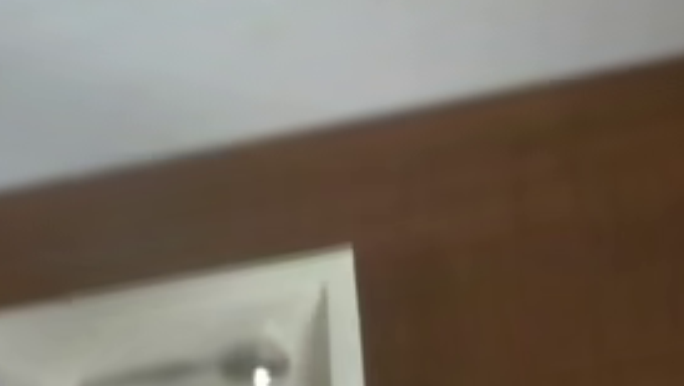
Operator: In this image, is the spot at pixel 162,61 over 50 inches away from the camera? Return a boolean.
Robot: False
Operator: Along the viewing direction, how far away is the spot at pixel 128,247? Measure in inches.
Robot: 24.7
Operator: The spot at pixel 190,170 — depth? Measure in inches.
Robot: 26.5
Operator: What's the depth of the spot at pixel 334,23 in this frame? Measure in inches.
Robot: 23.9
